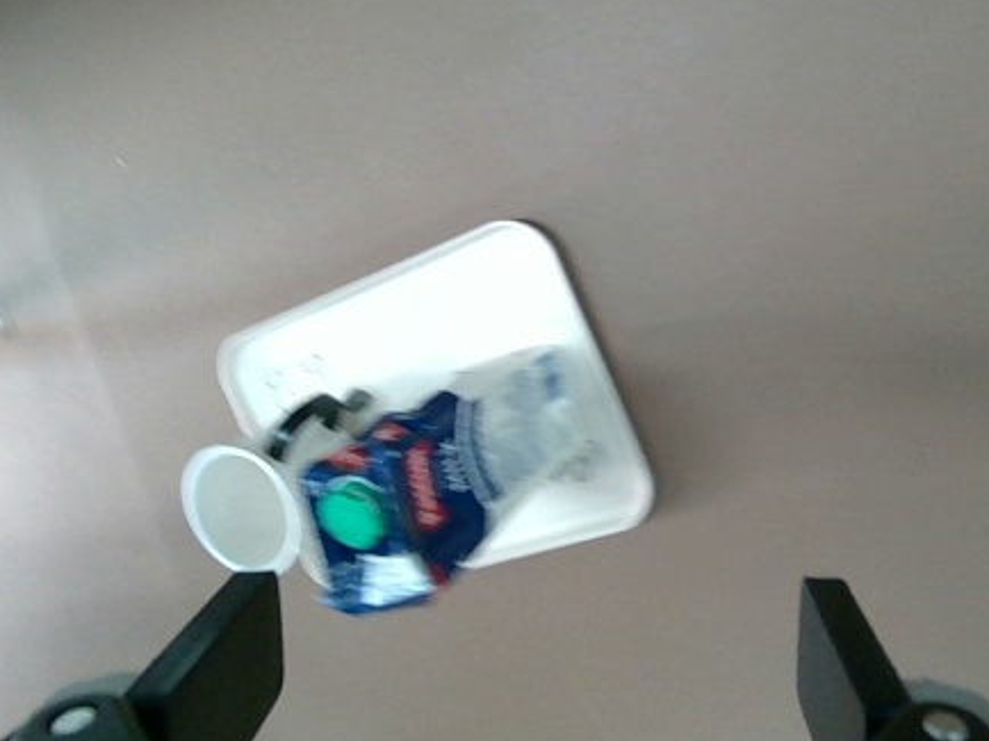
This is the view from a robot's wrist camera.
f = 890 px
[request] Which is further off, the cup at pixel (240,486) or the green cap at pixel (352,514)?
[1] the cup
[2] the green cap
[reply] 1
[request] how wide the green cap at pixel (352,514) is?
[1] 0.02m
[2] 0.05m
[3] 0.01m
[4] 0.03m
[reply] 4
